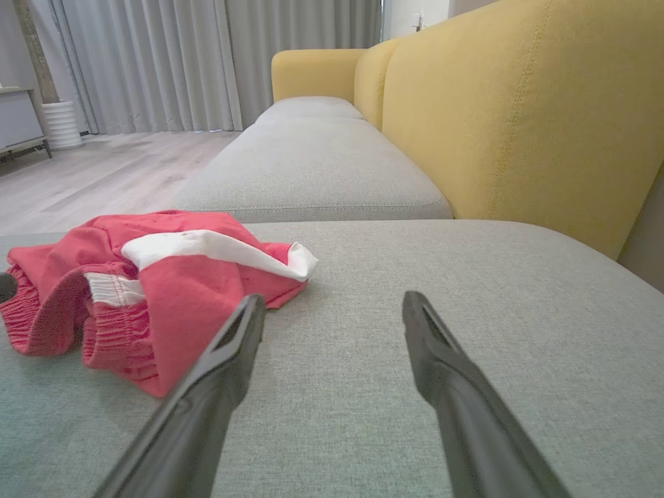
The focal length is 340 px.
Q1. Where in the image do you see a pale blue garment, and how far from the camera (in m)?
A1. not in frame

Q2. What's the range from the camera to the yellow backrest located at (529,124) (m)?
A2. 0.5 metres

